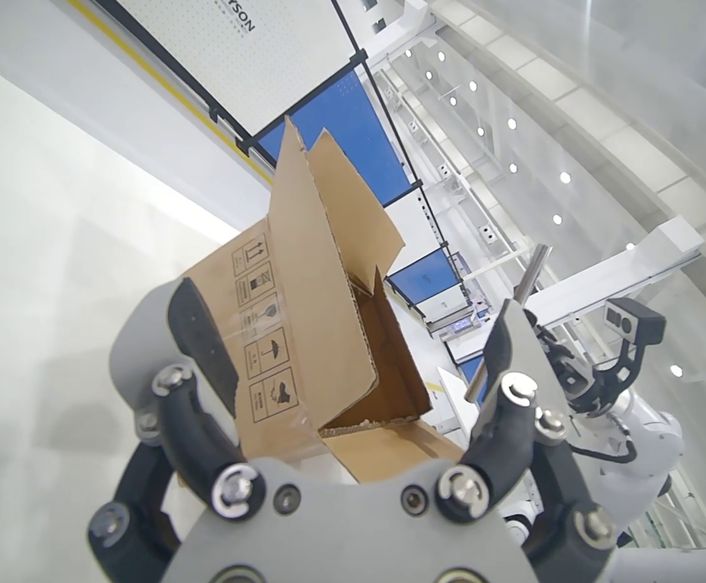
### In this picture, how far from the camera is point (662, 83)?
Roughly 341.8 cm.

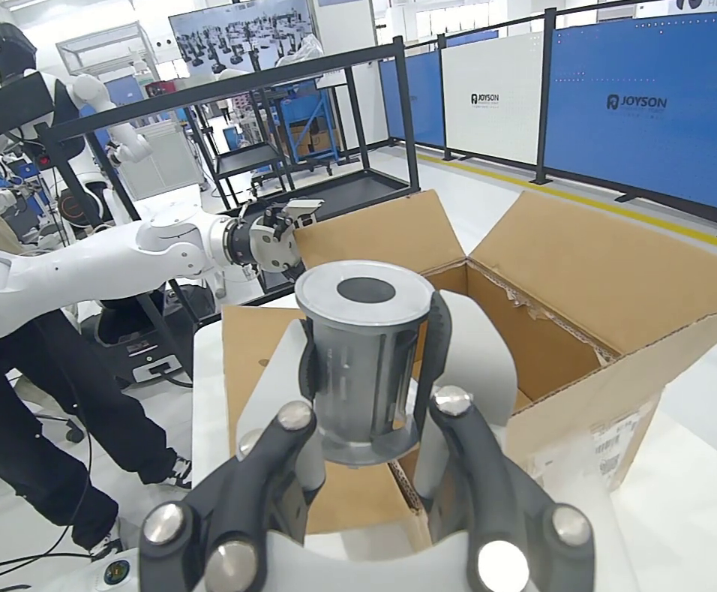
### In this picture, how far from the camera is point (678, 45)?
Roughly 154.0 cm.

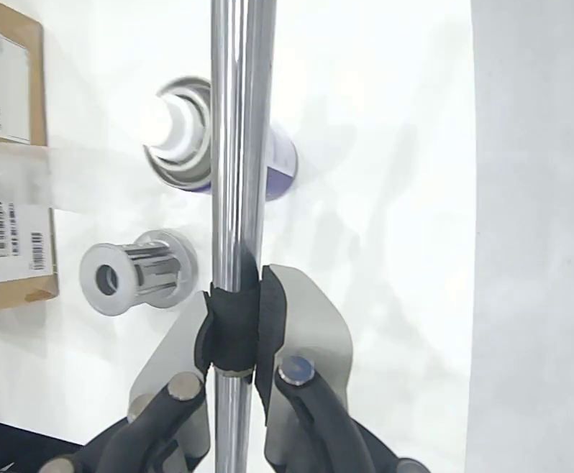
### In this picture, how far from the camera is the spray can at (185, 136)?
Roughly 13.0 cm.

